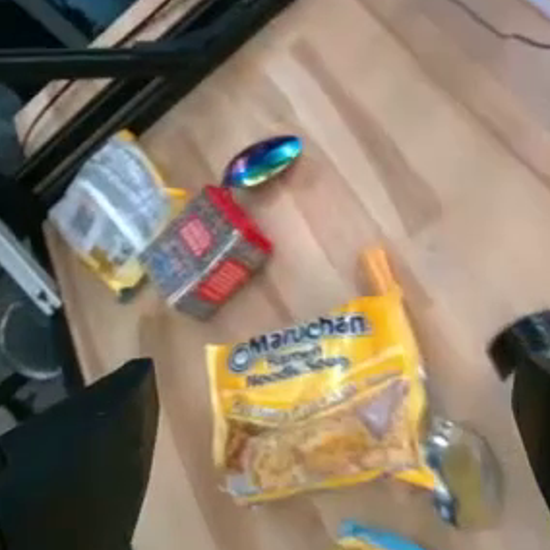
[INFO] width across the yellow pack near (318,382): 13.5 cm
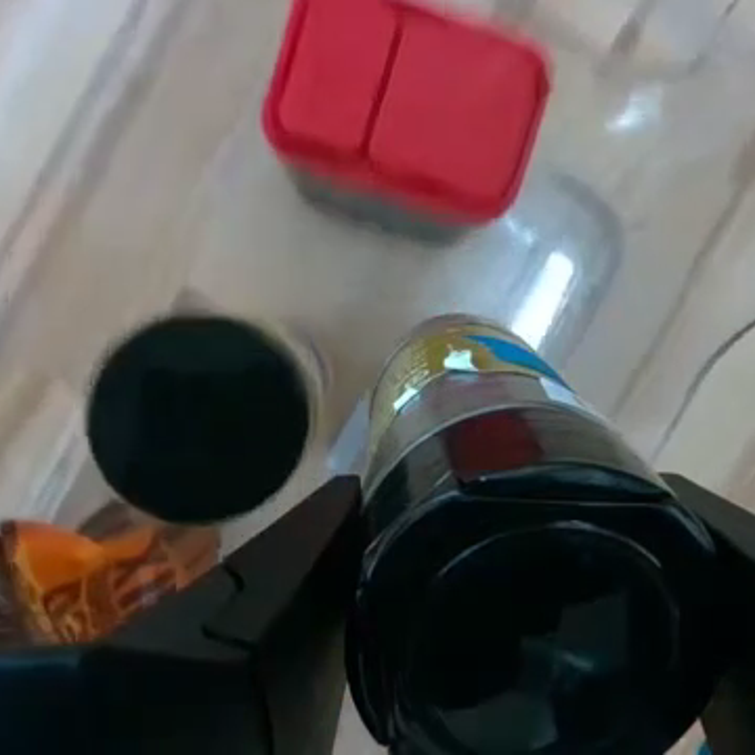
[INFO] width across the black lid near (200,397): 4.4 cm
